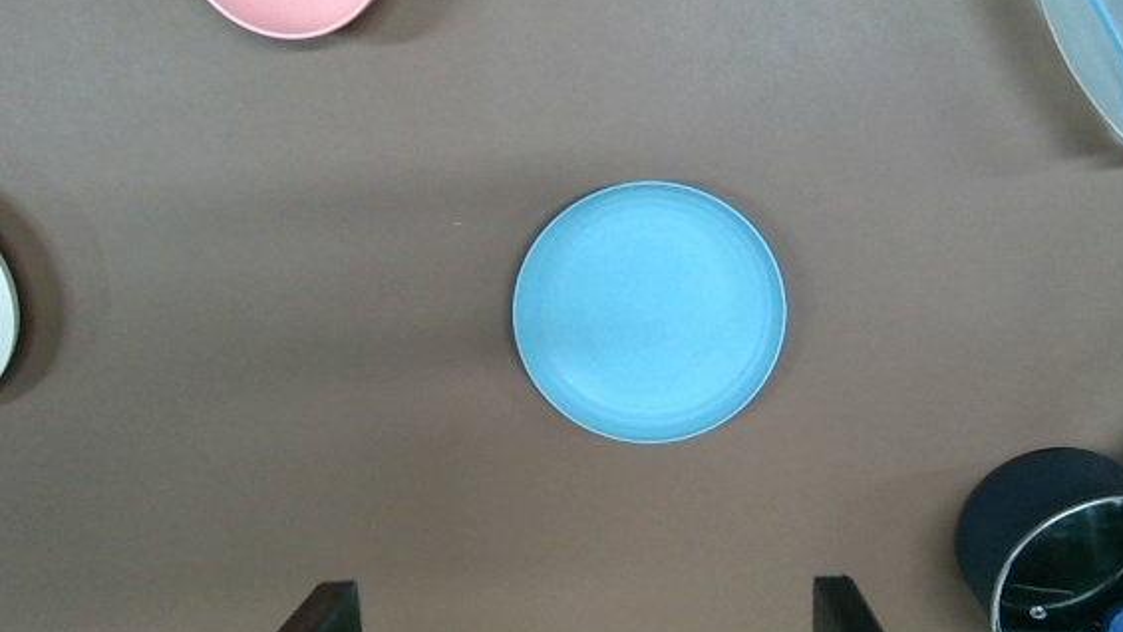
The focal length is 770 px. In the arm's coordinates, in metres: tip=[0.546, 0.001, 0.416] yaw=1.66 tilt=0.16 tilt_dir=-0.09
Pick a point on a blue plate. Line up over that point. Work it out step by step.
Blue plate: pixel (650, 297)
Spot straight below the gripper: (636, 236)
Offset right in the picture ≈ 0.011 m
Offset up in the picture ≈ -0.046 m
Picture right, in the arm's axes = (cos(yaw), sin(yaw)) = (cos(1.66), sin(1.66)) = (-0.089, 0.996)
Picture up, in the arm's axes = (-sin(yaw), cos(yaw)) = (-0.996, -0.089)
Move = offset right * picture right + offset up * picture up = 0.011 * (-0.089, 0.996) + (-0.046) * (-0.996, -0.089) = (0.045, 0.015) m
New position = tip + move = (0.546, 0.001) + (0.045, 0.015) = (0.591, 0.016) m
Distance to move = sqrt(0.045^2 + 0.015^2) = 0.047 m
Lined up before moving (within 0.02 m)? 0.047 >= 0.02, so no
